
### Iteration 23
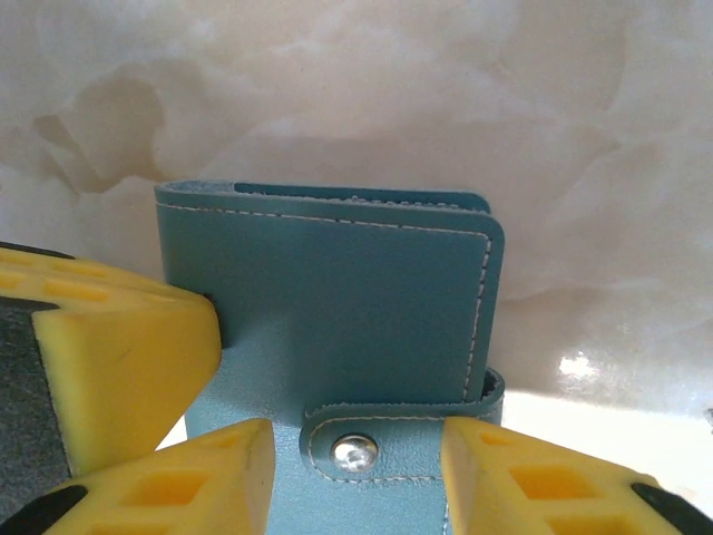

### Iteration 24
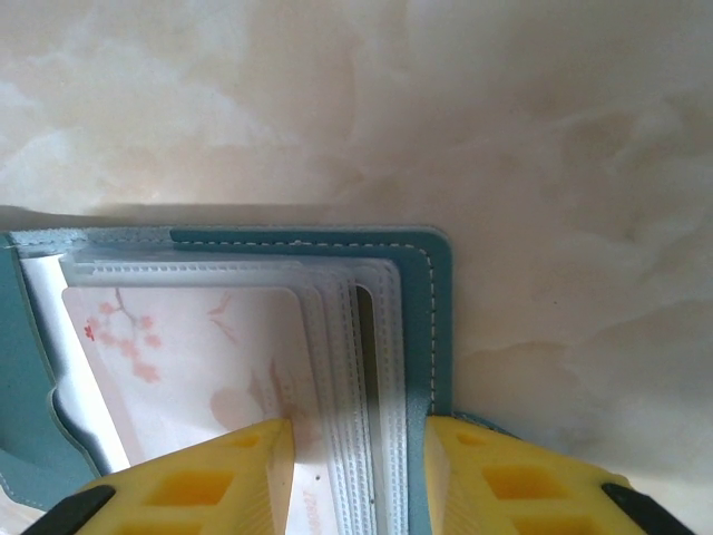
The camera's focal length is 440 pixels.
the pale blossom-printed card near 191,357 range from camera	9.3 centimetres
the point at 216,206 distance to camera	8.9 centimetres
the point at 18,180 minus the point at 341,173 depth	2.1 centimetres
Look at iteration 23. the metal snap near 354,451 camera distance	9.3 centimetres
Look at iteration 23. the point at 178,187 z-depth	9.5 centimetres
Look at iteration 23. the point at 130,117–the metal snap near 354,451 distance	9.4 centimetres
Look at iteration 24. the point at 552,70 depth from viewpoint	6.4 centimetres
